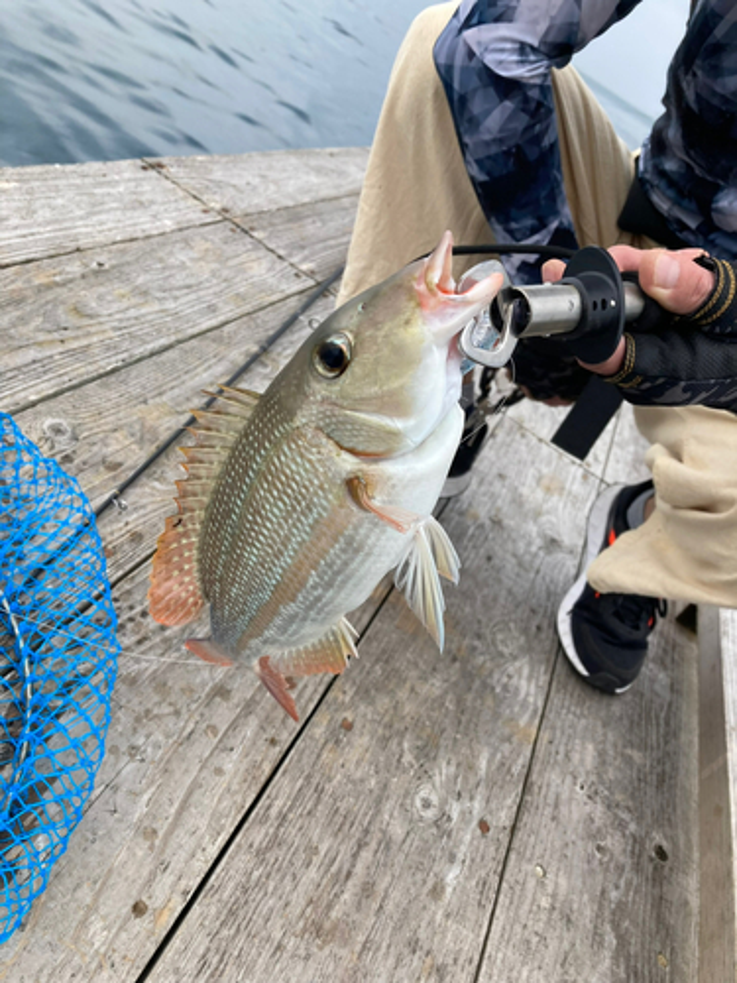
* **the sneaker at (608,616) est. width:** 9.9 cm
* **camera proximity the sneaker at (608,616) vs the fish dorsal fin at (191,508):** the fish dorsal fin
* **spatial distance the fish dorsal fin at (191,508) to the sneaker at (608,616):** 41.5 cm
